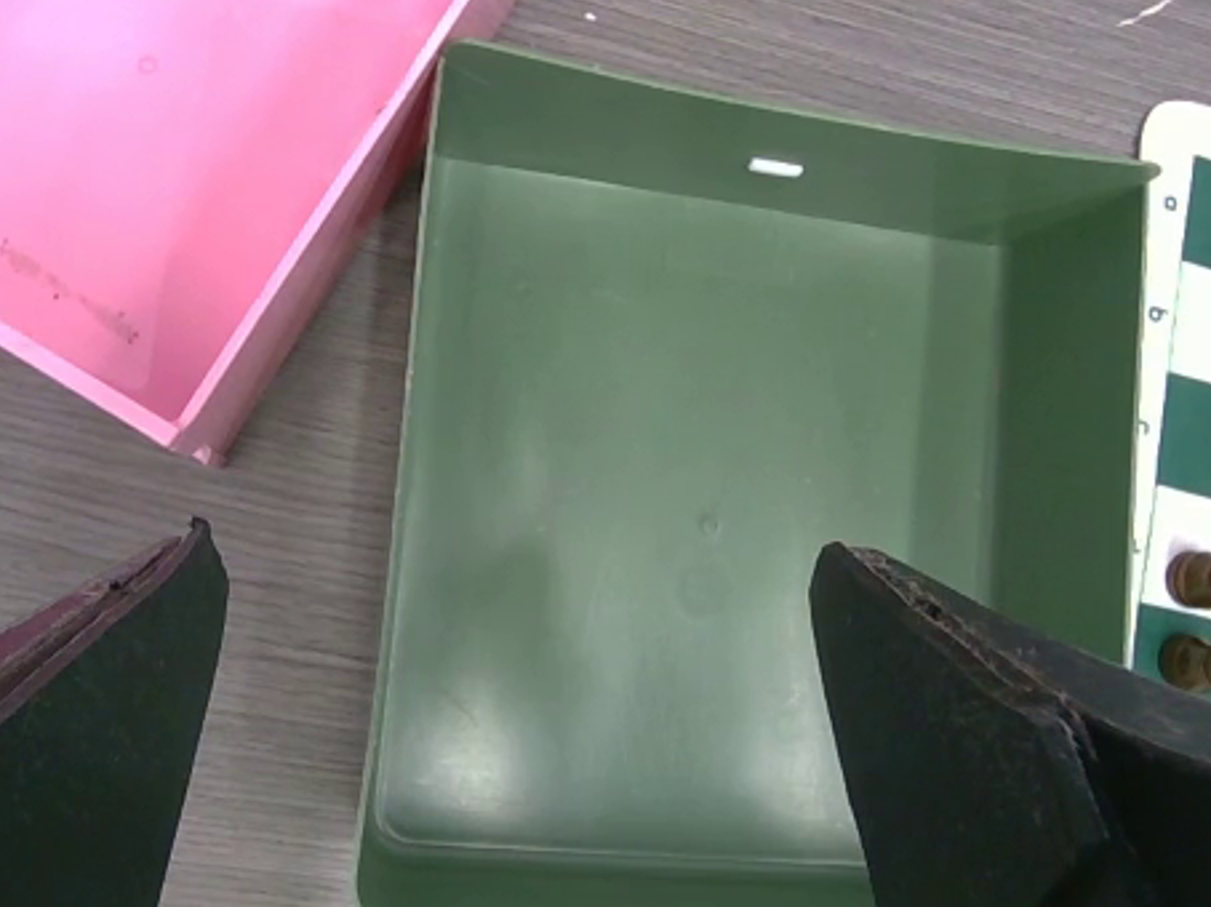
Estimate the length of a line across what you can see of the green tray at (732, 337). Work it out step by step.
Actual size ≈ 18.9 cm
Edges: (398, 489), (1125, 563)
Size in pixels = √((1125 - 398)² + (563 - 489)²) = 731 px
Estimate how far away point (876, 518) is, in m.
0.308
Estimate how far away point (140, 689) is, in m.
0.117
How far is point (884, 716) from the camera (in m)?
0.122
